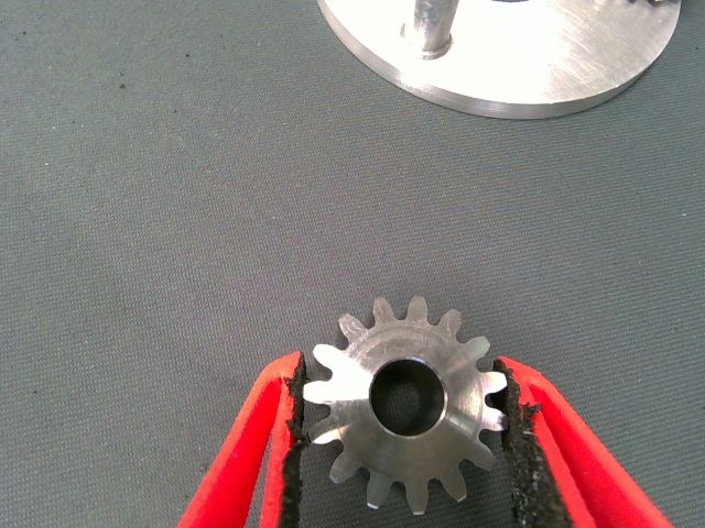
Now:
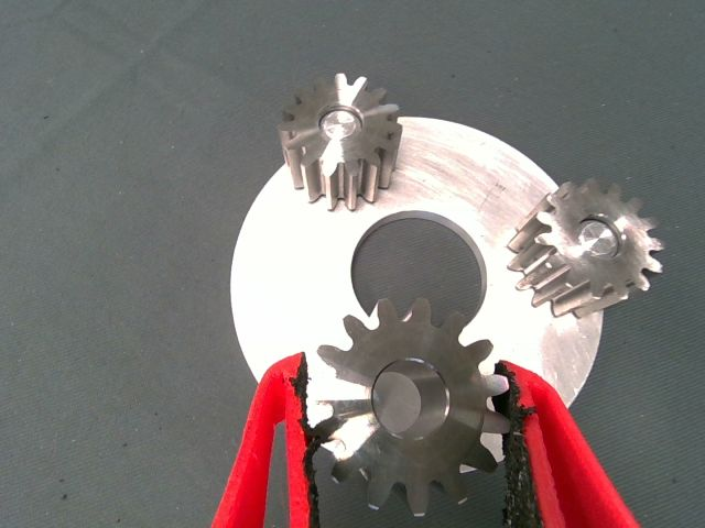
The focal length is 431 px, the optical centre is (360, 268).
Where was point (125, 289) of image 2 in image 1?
out of view
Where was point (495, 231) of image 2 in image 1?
out of view
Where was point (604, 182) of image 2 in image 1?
out of view
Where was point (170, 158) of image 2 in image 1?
out of view
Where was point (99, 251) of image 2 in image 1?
out of view
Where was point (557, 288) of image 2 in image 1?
out of view
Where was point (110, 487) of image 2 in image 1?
[170, 87]
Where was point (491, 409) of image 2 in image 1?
on the gripper
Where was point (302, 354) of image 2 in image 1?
on the gripper
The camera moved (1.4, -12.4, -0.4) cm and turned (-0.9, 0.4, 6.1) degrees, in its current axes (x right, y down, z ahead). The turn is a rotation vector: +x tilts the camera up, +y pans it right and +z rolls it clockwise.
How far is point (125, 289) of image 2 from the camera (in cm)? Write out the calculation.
In image 1: out of view, so can't triangulate
Depth ≈ 15.7 cm
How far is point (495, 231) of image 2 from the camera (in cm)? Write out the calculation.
In image 1: out of view, so can't triangulate
Depth ≈ 16.3 cm
